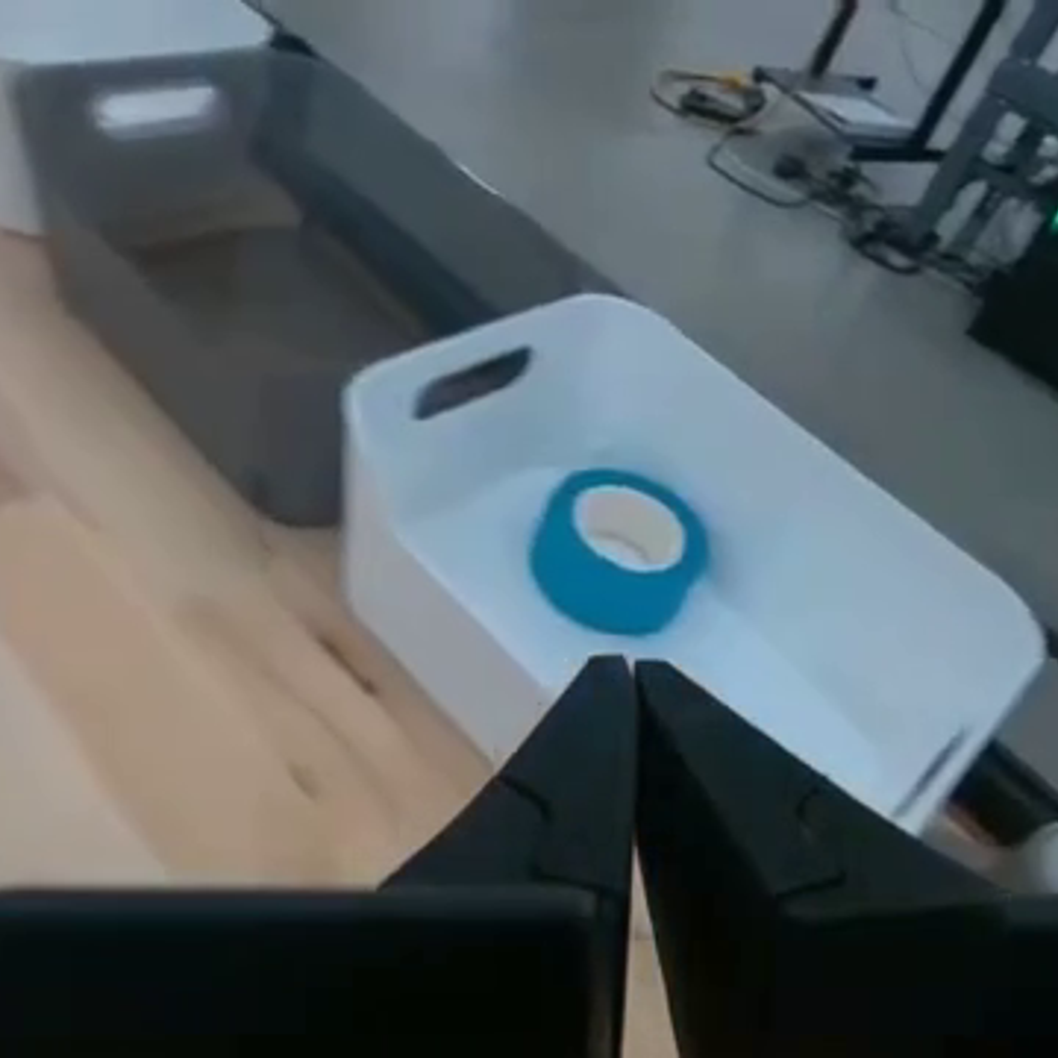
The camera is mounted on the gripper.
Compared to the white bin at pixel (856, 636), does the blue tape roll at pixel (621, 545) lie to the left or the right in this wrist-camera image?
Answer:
left
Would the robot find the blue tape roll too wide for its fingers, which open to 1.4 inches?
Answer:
yes
